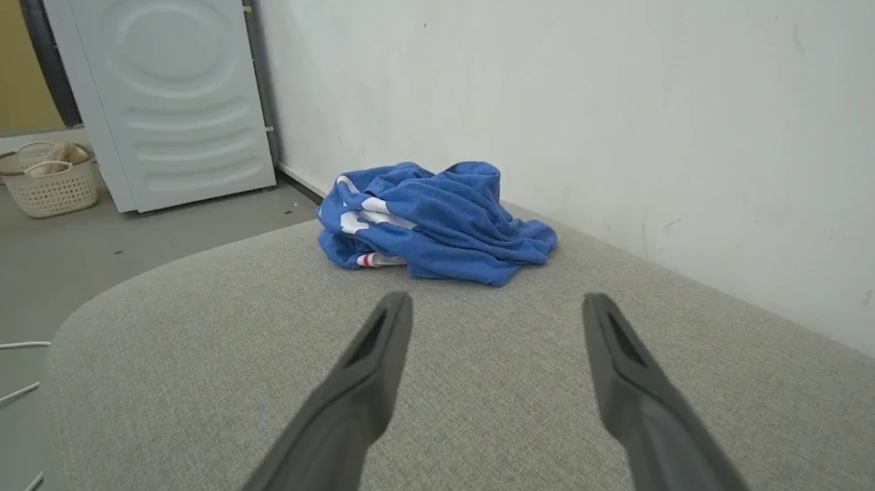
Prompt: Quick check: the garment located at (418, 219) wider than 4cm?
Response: Yes.

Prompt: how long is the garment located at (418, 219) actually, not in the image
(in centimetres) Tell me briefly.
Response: Best guess, 23.7cm.

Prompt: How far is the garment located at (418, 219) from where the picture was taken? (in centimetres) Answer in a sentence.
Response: It's about 38.7cm away.

